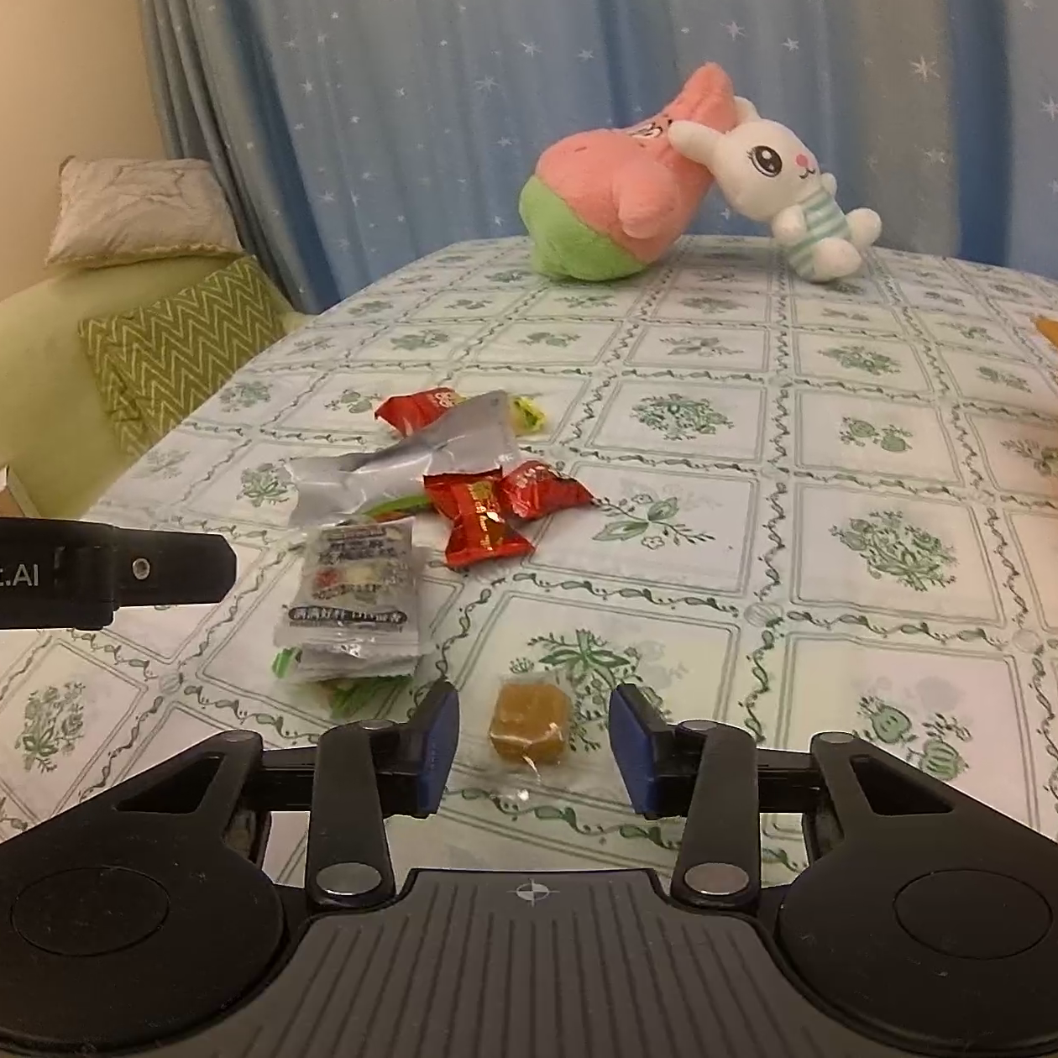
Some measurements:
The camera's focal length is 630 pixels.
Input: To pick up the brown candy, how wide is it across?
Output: About 0.022 m
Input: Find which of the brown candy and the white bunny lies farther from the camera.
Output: The white bunny
